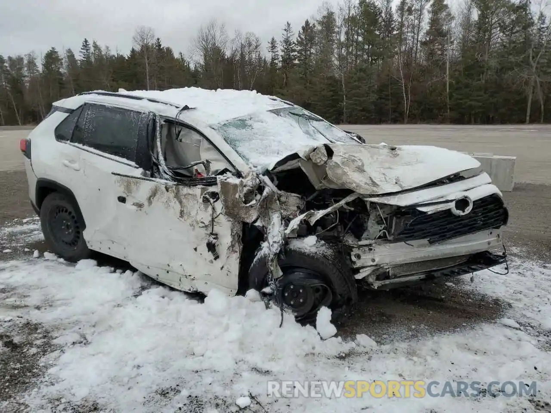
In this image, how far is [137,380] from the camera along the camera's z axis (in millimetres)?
2895

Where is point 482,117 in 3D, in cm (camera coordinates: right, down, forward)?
(1948, -835, 4044)

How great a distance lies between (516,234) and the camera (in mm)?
6098

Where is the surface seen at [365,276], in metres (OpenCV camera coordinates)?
(0.68, 0.53, 3.26)

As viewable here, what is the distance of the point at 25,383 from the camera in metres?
2.88

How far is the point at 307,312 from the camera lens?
346 centimetres

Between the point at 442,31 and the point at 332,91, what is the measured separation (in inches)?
560

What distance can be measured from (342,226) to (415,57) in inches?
2060

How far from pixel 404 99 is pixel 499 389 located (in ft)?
148

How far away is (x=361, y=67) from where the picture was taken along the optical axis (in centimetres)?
4700

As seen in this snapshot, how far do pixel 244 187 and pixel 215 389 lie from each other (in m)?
1.46

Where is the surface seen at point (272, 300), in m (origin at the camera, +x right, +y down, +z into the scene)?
(-0.03, 0.79, 3.58)

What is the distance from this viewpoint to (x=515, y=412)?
2.55 meters

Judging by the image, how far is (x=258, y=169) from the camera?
3.56m

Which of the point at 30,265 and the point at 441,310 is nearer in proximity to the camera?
the point at 441,310

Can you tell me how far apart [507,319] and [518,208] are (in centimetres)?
442

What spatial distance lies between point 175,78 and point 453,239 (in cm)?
6004

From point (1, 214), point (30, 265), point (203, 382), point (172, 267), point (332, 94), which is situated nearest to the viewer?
point (203, 382)

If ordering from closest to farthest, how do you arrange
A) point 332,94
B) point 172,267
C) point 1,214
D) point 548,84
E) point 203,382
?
1. point 203,382
2. point 172,267
3. point 1,214
4. point 548,84
5. point 332,94

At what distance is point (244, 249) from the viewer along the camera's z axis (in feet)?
11.7

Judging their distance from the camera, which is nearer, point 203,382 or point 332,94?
point 203,382

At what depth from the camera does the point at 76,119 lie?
4.75m

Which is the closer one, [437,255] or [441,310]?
[437,255]
